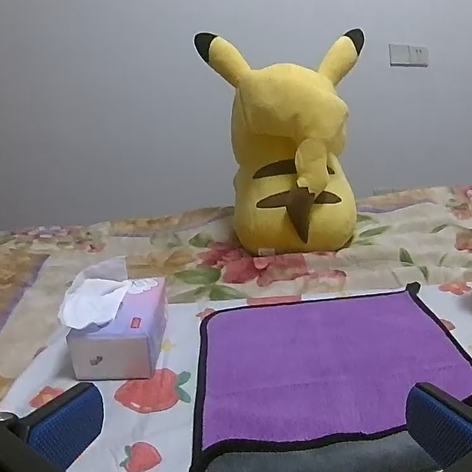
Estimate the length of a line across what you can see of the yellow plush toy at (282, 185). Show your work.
Actual size ≈ 35.4 cm
Edge pixels: (279, 63), (284, 252)
Apparent size = √((284 - 279)² + (252 - 63)²) = 189 px
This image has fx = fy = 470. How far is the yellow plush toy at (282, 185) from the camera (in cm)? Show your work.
Depth = focal length × actual size / apparent size = 470 × 35.4 / 189 = 88.0 cm
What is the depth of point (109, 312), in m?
0.505
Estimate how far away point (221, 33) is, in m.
1.638
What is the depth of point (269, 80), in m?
0.778
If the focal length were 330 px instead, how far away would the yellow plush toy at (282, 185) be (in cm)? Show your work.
Depth = focal length × actual size / apparent size = 330 × 35.4 / 189 = 61.8 cm
